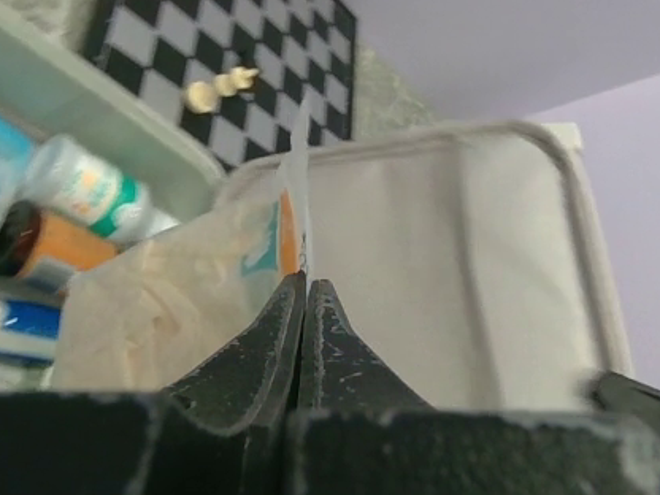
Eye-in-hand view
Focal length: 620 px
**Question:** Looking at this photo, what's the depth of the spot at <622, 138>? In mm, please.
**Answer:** About 853mm.

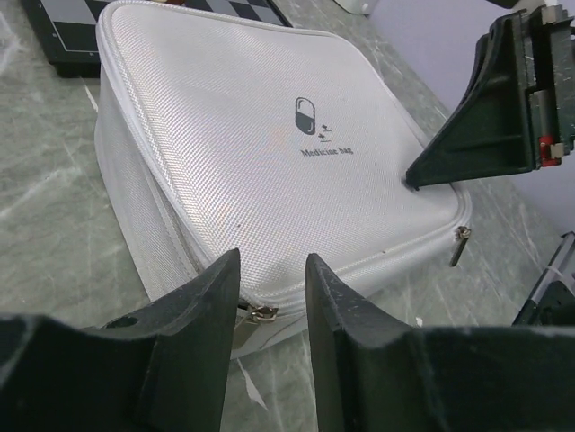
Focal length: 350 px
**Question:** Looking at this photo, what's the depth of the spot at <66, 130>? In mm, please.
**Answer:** About 263mm.

